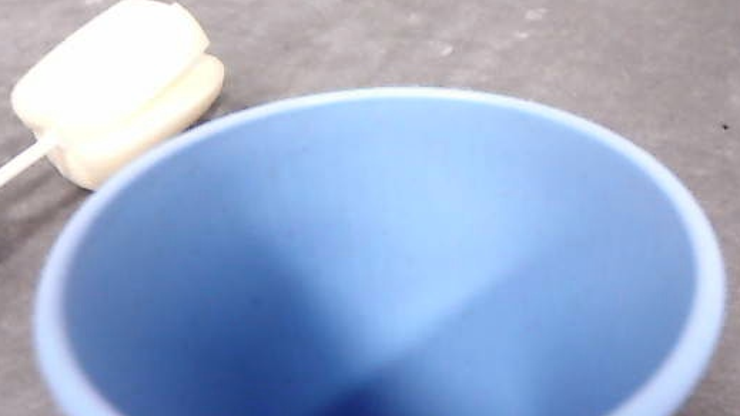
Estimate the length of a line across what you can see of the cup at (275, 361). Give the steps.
True size ≈ 6.7 cm
Edges: (39, 361), (707, 361)
Size in pixels = 707 - 39 = 668 px
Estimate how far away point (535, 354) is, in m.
0.115
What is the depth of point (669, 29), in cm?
32.8
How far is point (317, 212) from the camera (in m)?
0.114
